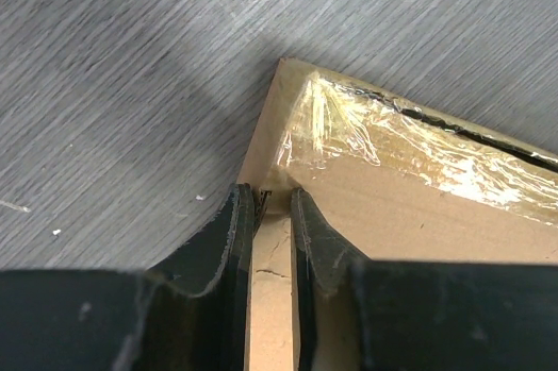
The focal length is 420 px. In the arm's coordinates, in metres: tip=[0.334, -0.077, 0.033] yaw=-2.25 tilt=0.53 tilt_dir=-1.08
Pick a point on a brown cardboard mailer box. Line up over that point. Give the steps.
Brown cardboard mailer box: pixel (417, 183)
Where the gripper would land: (270, 196)
Offset right in the image ~ 0.057 m
Offset up in the image ~ 0.000 m
Image right, in the arm's axes = (cos(yaw), sin(yaw)) = (cos(-2.25), sin(-2.25)) = (-0.628, -0.778)
Image up, in the arm's axes = (-sin(yaw), cos(yaw)) = (0.778, -0.628)
Move = offset right * image right + offset up * image up = 0.057 * (-0.628, -0.778) + 0.000 * (0.778, -0.628) = (-0.036, -0.044) m
New position = tip + move = (0.334, -0.077) + (-0.036, -0.044) = (0.298, -0.121) m
Distance to move = sqrt((-0.036)**2 + (-0.044)**2) = 0.057 m
Lined up before the move (within 0.02 m)? 0.057 >= 0.02, so no
